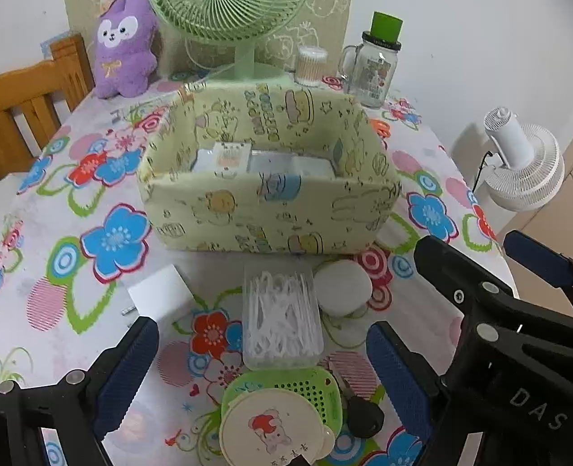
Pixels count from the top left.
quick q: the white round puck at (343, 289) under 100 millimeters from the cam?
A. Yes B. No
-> B. No
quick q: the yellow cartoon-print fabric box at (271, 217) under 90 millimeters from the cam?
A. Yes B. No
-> B. No
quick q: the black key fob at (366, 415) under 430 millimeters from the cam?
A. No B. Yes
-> B. Yes
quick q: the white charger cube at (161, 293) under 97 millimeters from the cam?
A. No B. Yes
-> A. No
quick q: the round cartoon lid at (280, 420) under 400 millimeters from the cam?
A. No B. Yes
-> B. Yes
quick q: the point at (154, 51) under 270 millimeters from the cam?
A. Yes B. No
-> B. No
